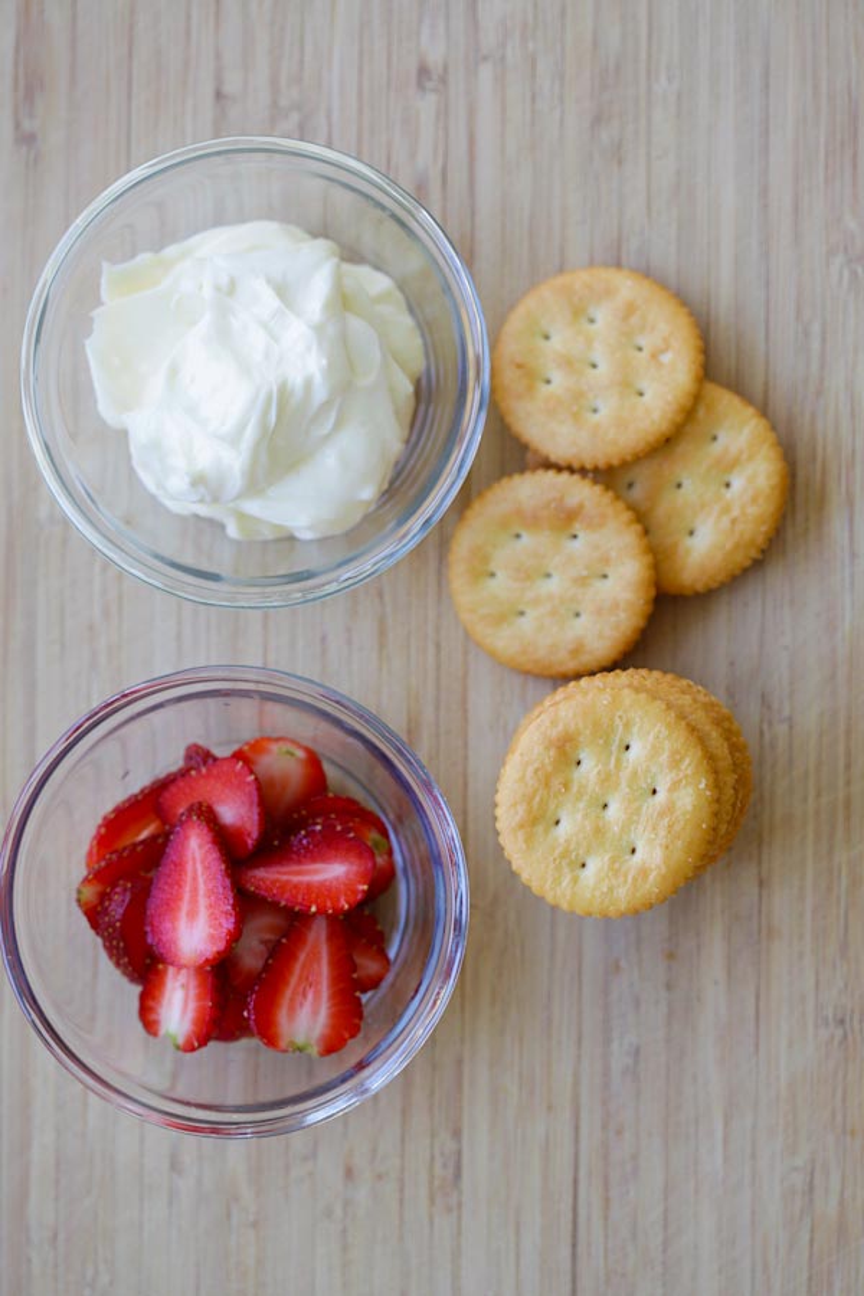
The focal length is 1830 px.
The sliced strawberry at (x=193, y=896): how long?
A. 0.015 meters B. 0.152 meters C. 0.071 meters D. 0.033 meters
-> D
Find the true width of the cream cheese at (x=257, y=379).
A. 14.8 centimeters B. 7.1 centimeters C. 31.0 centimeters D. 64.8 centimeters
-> B
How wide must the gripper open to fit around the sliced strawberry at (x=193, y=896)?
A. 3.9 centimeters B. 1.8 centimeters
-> B
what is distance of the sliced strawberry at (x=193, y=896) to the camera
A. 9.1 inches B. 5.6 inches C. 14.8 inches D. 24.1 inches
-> C
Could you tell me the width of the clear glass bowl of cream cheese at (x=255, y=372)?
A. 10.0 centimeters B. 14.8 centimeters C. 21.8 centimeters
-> A
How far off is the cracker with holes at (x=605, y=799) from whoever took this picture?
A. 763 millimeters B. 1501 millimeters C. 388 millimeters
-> C
